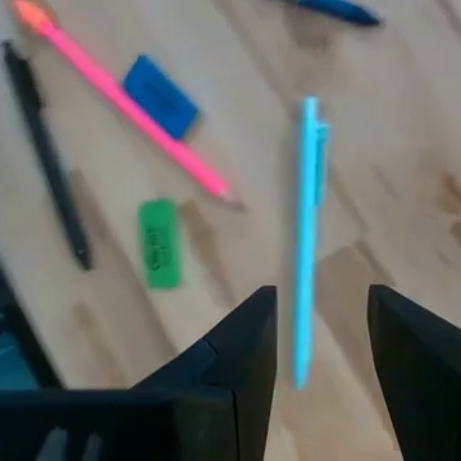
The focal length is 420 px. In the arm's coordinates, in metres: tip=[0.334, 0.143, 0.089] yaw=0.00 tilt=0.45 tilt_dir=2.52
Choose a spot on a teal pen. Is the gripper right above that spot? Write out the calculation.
Teal pen: pixel (313, 127)
Spot straight below the gripper: (384, 251)
Error right in the picture ≈ -0.033 m
Error up in the picture ≈ 0.058 m
Picture right, in the arm's axes = (cos(yaw), sin(yaw)) = (cos(0.00), sin(0.00)) = (1.000, 0.000)
Picture up, in the arm's axes = (-sin(yaw), cos(yaw)) = (0.000, 1.000)
Move = error right × picture right + error up × picture up = -0.033 × (1.000, 0.000) + 0.058 × (0.000, 1.000) = (-0.033, 0.058) m
New position = tip + move = (0.334, 0.143) + (-0.033, 0.058) = (0.301, 0.201) m
Length of the move = √((-0.033)² + 0.058²) = 0.067 m
Lined up (within 0.02 m)? 0.067 ≥ 0.02, so no
